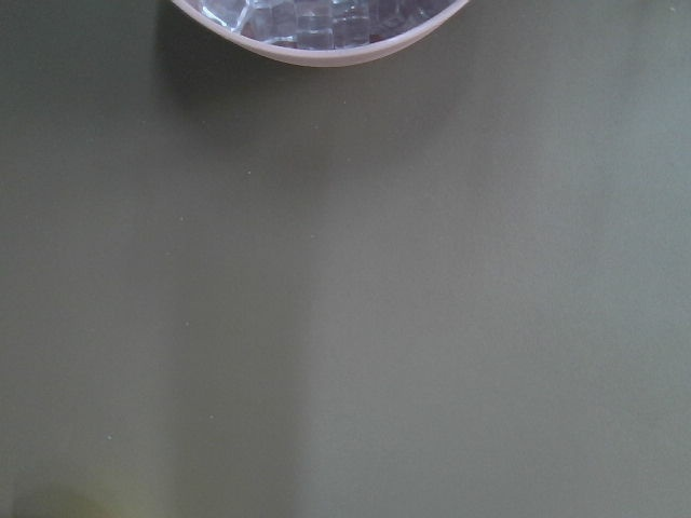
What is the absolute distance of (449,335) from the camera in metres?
0.324

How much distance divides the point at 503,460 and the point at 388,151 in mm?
215

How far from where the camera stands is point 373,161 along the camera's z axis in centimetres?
31.8

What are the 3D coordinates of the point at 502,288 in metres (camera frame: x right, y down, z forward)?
(0.100, 0.020, 0.321)

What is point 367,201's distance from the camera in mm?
320

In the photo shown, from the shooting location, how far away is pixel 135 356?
13.01 inches

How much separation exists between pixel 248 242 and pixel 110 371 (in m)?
0.127

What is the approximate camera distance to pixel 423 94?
315 millimetres

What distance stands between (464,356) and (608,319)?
9.5 centimetres

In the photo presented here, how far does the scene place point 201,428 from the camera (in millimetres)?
333

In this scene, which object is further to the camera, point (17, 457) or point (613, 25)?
point (17, 457)

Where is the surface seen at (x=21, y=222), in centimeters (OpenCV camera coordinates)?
(-21.4, -2.3, 32.6)

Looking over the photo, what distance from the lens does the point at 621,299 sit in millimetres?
320

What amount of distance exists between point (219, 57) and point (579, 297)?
0.276 meters

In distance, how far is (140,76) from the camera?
0.318 metres

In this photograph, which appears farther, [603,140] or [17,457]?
[17,457]

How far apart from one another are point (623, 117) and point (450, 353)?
184 mm

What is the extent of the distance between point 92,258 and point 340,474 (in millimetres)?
217

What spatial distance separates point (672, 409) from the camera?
32.3 centimetres

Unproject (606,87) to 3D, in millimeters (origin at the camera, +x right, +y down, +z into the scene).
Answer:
(162, -106, 311)
